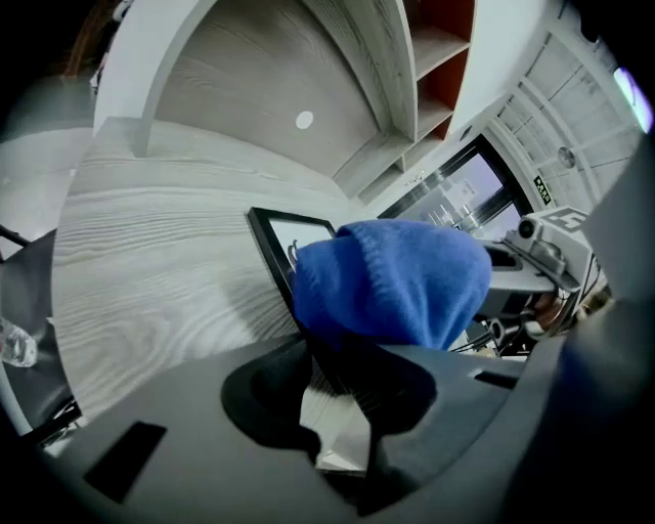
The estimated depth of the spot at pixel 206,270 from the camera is 10cm.
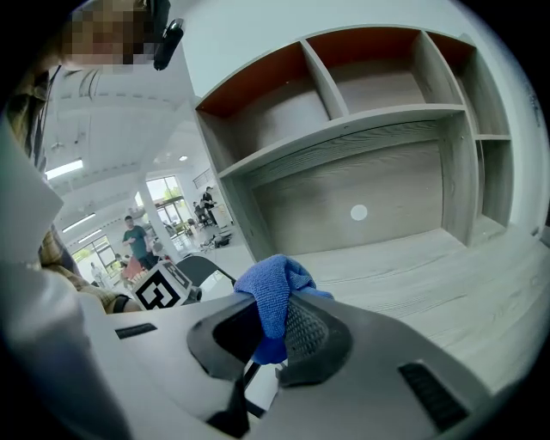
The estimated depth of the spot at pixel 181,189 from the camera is 430cm.
